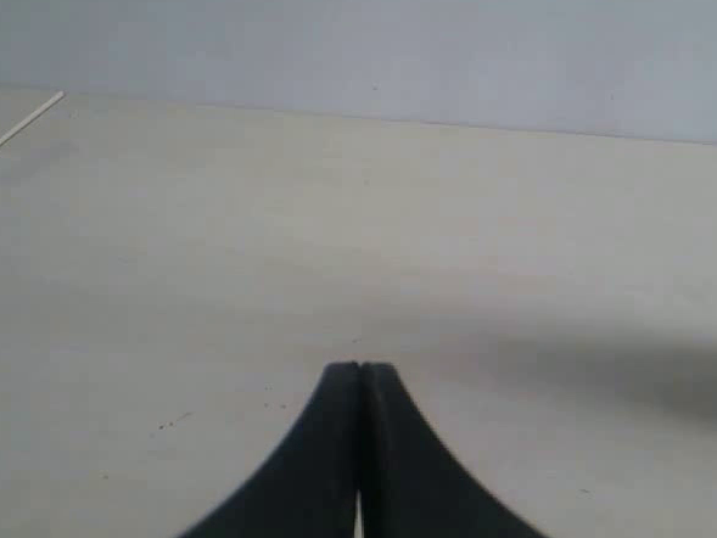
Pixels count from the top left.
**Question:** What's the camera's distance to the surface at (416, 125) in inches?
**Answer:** About 26.1 inches from the camera.

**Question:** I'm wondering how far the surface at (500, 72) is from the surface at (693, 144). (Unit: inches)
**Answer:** Looks like 9.0 inches.

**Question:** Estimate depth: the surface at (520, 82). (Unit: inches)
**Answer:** 24.6 inches.

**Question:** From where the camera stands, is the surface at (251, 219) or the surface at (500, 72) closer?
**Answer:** The surface at (251, 219), I think.

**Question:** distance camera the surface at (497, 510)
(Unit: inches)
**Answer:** Approximately 2.8 inches.

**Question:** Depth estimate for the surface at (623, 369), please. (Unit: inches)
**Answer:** Depth: 15.0 inches.

